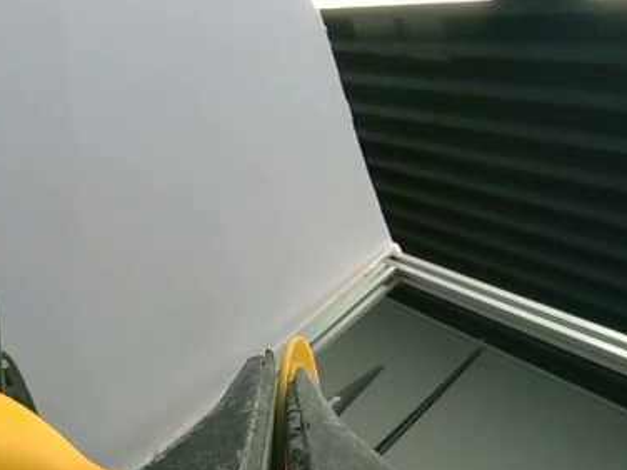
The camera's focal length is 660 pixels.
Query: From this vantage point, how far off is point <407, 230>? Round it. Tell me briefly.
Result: I'd say 3.6m.
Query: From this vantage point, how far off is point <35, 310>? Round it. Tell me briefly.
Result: I'd say 0.7m.
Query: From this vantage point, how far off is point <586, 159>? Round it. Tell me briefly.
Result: I'd say 2.6m.
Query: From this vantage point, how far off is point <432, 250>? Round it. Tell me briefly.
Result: I'd say 3.5m.
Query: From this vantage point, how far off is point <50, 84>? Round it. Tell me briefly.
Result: I'd say 0.7m.
